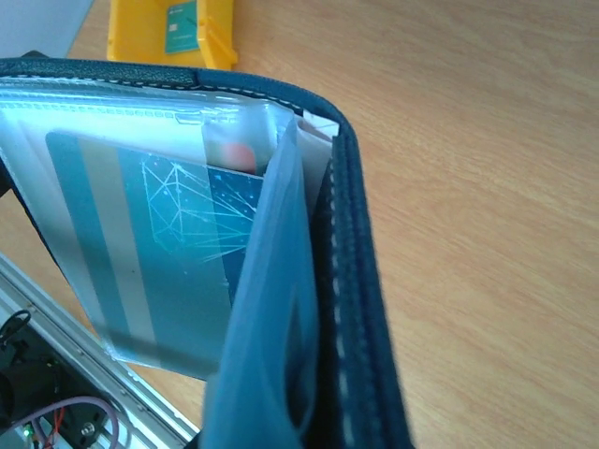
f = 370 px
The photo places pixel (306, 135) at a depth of 3.0 inches.
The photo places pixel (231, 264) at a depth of 4.0 inches.
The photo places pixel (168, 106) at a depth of 3.2 inches.
